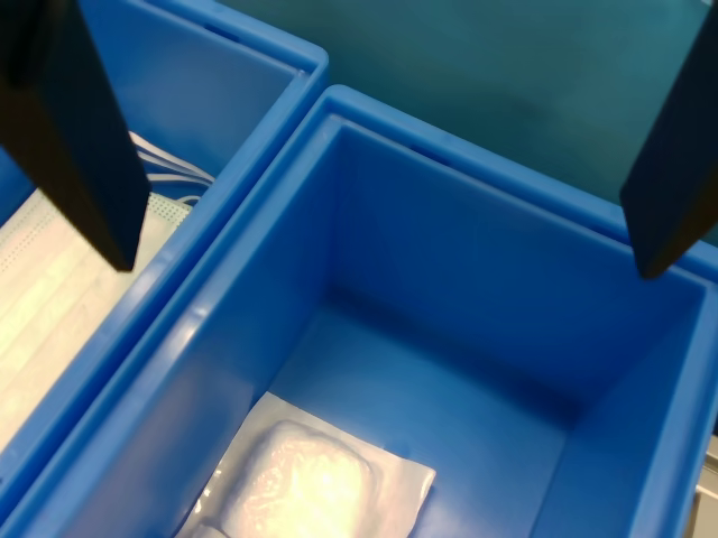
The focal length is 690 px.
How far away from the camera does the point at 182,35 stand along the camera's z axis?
279 mm

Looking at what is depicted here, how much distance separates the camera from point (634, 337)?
0.26 metres

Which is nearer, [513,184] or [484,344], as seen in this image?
[513,184]

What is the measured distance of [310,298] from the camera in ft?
1.05

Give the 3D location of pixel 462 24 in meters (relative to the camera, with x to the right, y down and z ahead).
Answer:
(0.038, -0.092, 0.263)

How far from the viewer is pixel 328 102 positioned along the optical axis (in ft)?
0.83

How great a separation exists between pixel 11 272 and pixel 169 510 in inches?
5.58

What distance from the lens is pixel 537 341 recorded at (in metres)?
0.30

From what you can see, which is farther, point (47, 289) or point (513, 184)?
point (47, 289)

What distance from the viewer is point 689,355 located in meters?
0.21

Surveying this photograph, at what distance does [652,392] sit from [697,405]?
0.03 metres

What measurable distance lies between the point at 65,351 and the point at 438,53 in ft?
0.67

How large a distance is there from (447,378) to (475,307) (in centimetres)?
4.6

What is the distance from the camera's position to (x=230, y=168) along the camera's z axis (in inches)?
9.27

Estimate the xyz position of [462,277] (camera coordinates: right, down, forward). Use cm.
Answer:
(4.2, 0.4, 28.9)

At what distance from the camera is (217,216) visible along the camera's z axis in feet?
0.74

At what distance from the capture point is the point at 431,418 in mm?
316

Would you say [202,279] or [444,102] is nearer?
[202,279]

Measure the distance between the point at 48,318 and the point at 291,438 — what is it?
0.12 m

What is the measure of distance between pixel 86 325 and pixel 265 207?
0.431 feet

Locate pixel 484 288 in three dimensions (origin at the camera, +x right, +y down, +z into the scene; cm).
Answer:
(5.1, 0.9, 28.8)
